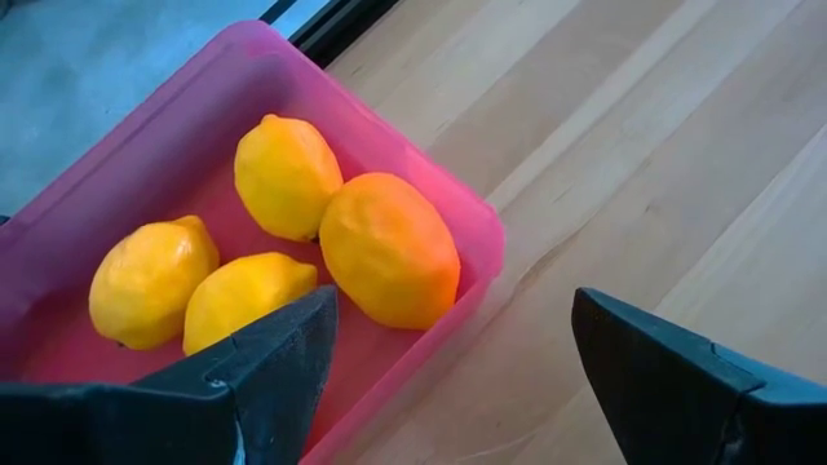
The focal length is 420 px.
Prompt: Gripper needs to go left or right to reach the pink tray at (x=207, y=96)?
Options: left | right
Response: left

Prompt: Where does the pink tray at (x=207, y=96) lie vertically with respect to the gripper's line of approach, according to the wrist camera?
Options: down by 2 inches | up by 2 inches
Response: up by 2 inches

